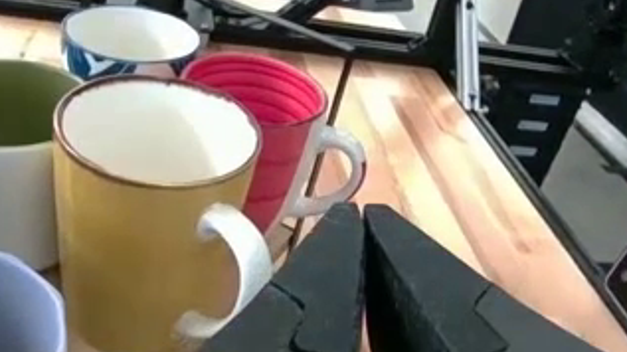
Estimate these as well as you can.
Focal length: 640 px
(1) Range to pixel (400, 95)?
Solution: I'd say 75.7 cm.
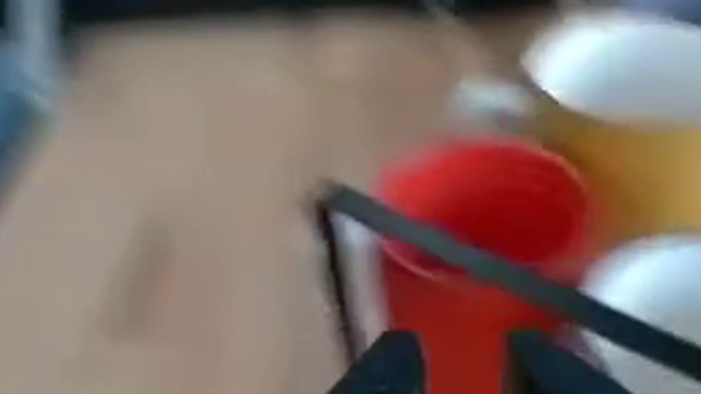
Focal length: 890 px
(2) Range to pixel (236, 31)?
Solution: I'd say 76.2 cm.
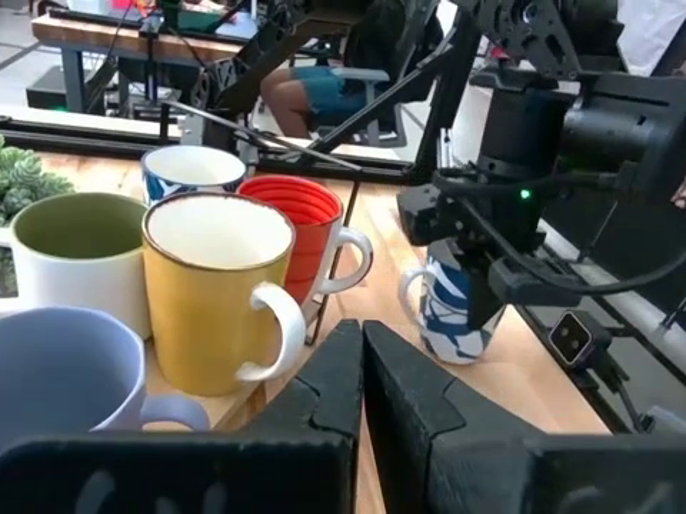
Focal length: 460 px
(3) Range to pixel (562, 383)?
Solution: I'd say 47.8 cm.
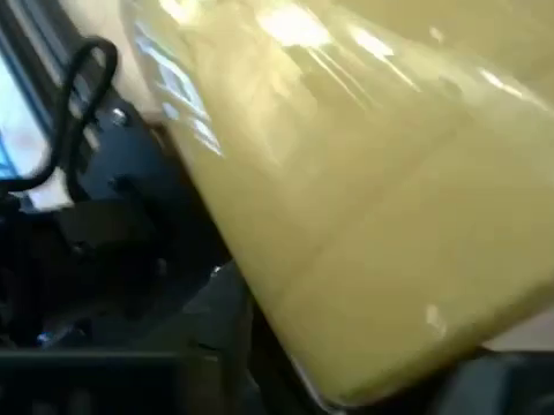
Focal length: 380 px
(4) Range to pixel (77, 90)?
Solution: I'd say 23.1 cm.
